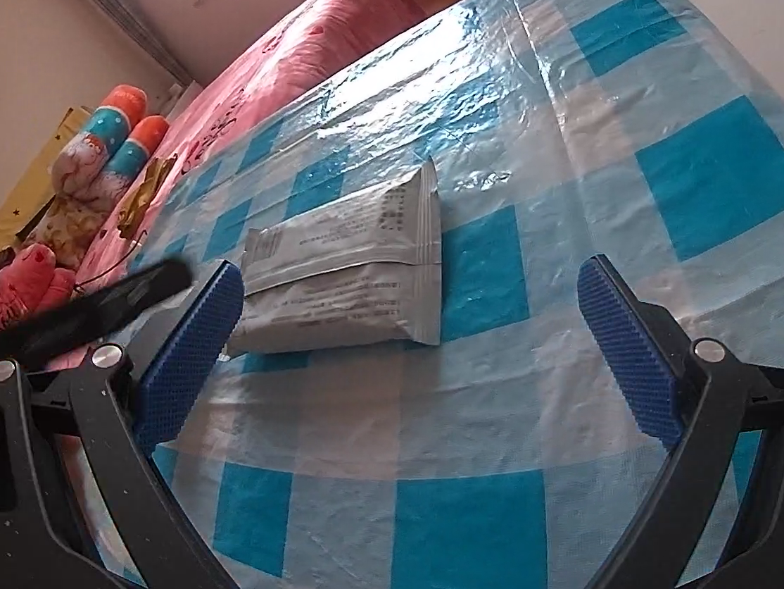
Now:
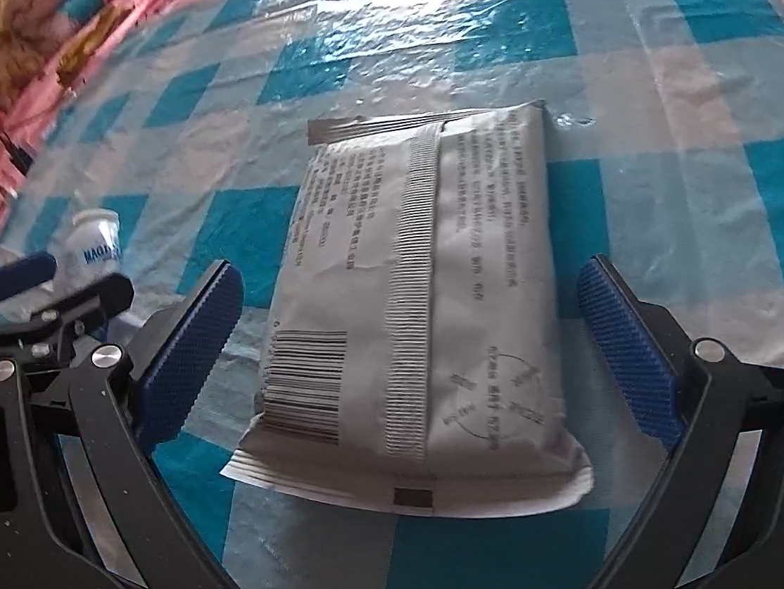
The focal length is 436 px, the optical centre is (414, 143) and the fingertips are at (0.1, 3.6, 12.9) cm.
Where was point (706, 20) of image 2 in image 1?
[605, 51]
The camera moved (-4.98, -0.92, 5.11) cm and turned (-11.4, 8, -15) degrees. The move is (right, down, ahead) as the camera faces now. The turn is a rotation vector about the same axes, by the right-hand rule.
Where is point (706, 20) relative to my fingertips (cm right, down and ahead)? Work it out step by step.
Same point in image 1: (605, 51)
Lens distortion: too large to triangulate
Depth: about 16.5 cm
Right of the camera: about 13.8 cm
Down from the camera: about -5.8 cm
Offset = (right, down, depth) - fingertips = (13.8, -5.8, 16.5) - (0.1, 3.6, 12.9) = (13.7, -9.4, 3.6) cm
Would the fingertips close on that exact spot? no
